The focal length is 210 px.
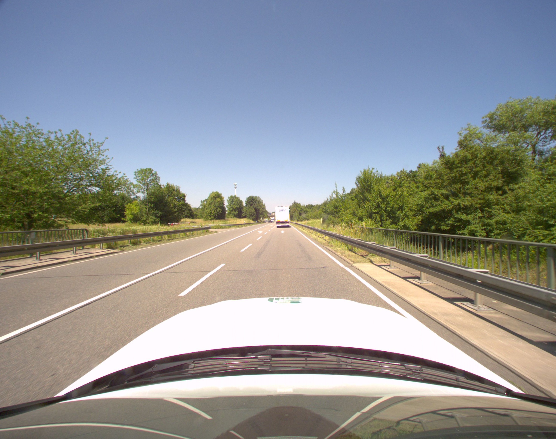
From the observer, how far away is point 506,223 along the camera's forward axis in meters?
14.2

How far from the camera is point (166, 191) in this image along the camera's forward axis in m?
46.6

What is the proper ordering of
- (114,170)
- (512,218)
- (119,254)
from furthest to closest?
(114,170), (512,218), (119,254)

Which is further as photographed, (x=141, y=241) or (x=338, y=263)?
(x=141, y=241)

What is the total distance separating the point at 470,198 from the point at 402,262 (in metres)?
14.5

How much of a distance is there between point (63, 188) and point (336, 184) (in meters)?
24.8

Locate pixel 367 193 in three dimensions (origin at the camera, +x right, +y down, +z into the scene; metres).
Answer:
(7.00, -1.99, 17.06)

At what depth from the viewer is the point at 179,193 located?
4839 centimetres

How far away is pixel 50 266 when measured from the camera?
723 cm

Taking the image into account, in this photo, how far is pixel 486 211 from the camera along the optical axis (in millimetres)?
15525

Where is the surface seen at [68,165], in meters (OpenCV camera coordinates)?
(-14.91, -3.65, 14.57)

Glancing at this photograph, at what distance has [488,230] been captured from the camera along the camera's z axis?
575 inches

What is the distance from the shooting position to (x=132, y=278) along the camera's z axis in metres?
5.48

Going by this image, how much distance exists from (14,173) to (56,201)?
7.35 ft

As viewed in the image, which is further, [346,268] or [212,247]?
[212,247]

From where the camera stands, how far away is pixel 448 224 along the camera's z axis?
15344mm

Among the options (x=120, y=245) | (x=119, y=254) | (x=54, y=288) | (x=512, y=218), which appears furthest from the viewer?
(x=512, y=218)

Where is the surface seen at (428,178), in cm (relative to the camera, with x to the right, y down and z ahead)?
(1424, -383, 2019)

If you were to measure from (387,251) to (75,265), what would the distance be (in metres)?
10.3

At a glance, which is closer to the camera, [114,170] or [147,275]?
[147,275]

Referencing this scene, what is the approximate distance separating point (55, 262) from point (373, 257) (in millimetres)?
11329

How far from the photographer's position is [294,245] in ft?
38.7

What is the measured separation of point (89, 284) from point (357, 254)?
26.6 feet
